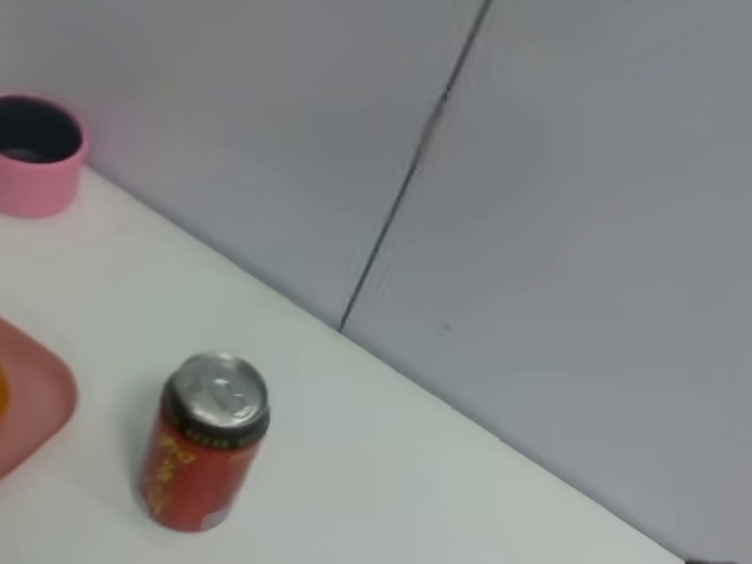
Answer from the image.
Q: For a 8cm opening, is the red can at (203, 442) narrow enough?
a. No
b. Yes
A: b.
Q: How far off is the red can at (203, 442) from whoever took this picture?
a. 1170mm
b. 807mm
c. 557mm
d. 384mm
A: c.
